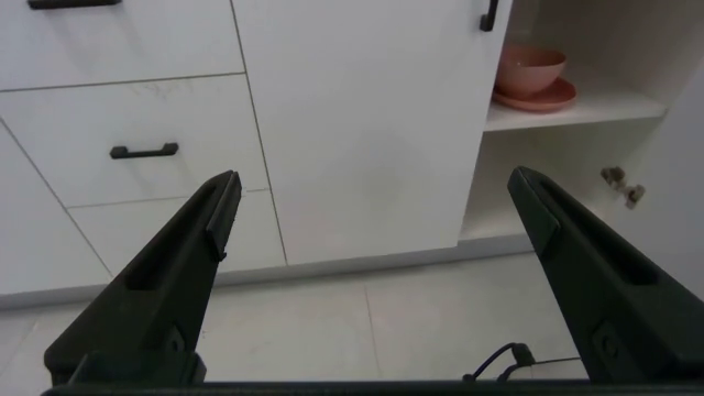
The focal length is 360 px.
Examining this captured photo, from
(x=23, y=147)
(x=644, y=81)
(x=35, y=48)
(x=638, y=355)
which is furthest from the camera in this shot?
(x=644, y=81)

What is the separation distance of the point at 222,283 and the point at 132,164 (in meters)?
0.374

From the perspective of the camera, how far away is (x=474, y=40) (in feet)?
1.789

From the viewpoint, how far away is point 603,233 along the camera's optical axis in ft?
0.307

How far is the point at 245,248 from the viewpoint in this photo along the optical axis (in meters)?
0.769

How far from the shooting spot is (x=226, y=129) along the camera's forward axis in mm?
597

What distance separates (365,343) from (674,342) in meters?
0.773

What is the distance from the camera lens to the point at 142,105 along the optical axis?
0.559 m

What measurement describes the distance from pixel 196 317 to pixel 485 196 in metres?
0.938

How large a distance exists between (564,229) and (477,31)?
52.8 centimetres

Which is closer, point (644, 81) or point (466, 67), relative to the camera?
point (466, 67)

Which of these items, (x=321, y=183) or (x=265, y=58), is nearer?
(x=265, y=58)

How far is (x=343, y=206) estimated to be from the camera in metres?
0.725

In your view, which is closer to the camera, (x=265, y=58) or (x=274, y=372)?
(x=265, y=58)

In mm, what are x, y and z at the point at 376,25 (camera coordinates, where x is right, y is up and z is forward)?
(37, 258, 520)

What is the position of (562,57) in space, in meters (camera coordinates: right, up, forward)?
(0.416, 0.290, 0.707)

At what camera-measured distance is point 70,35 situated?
49.2 cm

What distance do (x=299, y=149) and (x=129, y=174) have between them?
0.995 ft

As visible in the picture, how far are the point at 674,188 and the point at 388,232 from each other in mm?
569

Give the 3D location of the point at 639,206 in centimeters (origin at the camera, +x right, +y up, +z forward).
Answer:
(62.8, -0.3, 78.3)

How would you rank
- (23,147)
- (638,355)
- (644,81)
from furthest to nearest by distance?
1. (644,81)
2. (23,147)
3. (638,355)

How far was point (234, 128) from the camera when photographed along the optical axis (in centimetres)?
59.8

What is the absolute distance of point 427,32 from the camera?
53.2 cm
